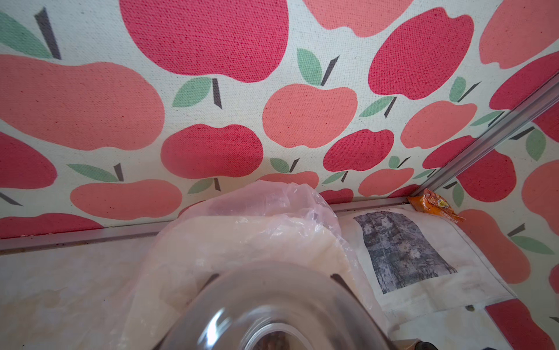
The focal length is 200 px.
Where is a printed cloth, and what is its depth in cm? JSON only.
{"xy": [402, 251], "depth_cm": 44.5}
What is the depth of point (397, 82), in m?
0.36
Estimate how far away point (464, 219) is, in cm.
59.7
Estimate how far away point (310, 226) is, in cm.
23.1
